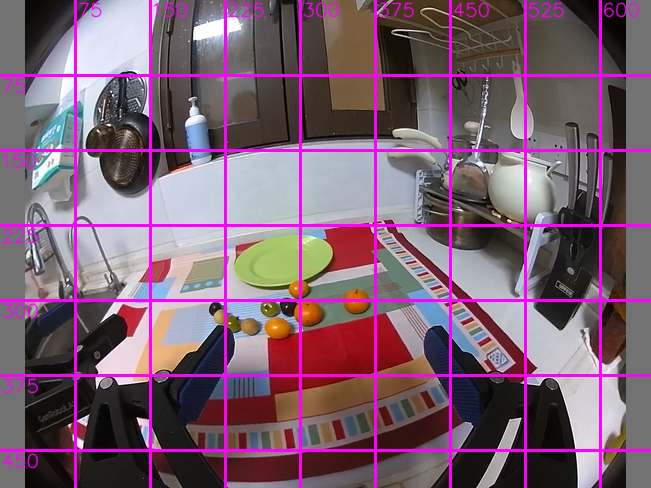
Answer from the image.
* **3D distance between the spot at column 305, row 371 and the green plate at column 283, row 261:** 29 cm
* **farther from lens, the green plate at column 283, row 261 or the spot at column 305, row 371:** the green plate at column 283, row 261
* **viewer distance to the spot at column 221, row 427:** 19 cm
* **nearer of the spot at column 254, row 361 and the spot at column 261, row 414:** the spot at column 261, row 414
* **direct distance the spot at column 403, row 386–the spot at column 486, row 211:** 37 cm
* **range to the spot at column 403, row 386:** 24 cm
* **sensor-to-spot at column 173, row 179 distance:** 48 cm
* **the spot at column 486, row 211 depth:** 39 cm
